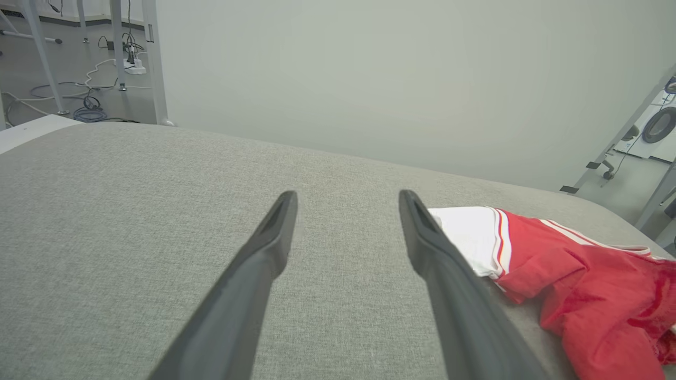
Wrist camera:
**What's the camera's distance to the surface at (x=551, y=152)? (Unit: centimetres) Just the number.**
69.5

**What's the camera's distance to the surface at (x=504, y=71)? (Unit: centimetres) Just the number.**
57.2

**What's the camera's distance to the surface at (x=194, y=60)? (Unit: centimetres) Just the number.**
55.9

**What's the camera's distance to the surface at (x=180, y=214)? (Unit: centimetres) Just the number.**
24.5

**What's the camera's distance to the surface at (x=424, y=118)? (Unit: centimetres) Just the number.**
63.5

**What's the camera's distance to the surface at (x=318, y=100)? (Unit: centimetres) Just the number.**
60.9

